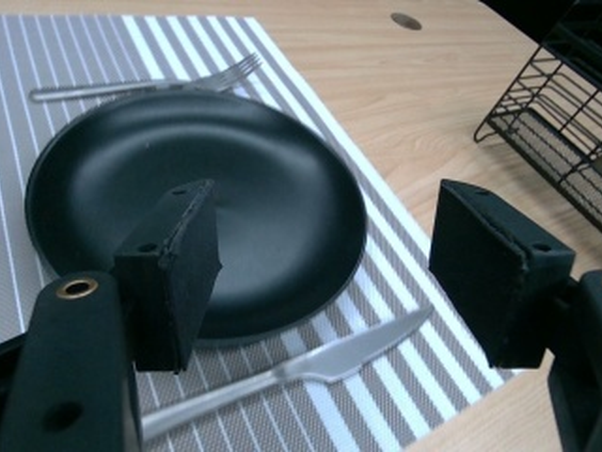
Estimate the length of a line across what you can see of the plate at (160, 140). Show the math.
Real span ~ 20.4 cm
Opposite edges: (56, 136), (347, 282)
Span in pixels = sqrt((347 - 56)**2 + (282 - 136)**2) = 326 px
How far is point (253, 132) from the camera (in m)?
0.33
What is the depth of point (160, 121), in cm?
30.8
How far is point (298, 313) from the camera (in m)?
0.23
